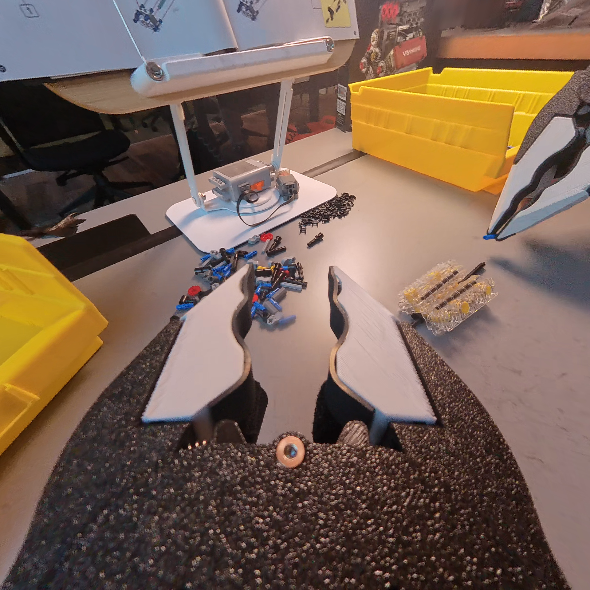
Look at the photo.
the open instruction book @ (179, 28) camera distance: 19.8 centimeters
the open instruction book @ (179, 28) ↔ the surface at (396, 68) distance: 51.4 centimeters
camera-to-surface at (71, 384) distance: 19.6 centimeters
the surface at (383, 85) depth estimate: 46.7 centimeters
range the surface at (237, 316) to the surface at (383, 85): 57.9 centimeters
depth of the surface at (387, 287): 24.4 centimeters
the surface at (27, 71) vs the surface at (396, 68) nearer: The surface at (27, 71)
the surface at (237, 316) z distance from camera: 9.7 centimeters
